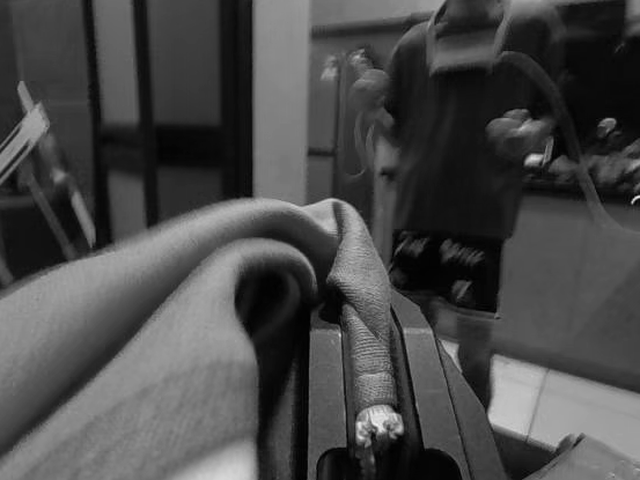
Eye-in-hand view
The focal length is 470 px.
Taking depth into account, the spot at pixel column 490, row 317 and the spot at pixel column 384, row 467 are one thousand sixty-eight millimetres apart.
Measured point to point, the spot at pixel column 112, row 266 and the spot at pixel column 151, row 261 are five millimetres apart.
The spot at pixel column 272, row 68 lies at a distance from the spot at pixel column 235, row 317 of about nine hundred fifty-seven millimetres.
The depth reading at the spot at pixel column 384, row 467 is sixty-nine millimetres.
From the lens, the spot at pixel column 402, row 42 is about one thousand one hundred sixty-eight millimetres away.
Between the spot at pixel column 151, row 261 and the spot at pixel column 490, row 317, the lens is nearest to the spot at pixel column 151, row 261.
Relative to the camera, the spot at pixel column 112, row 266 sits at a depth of sixty-seven millimetres.
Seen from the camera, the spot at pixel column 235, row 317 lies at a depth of sixty-five millimetres.
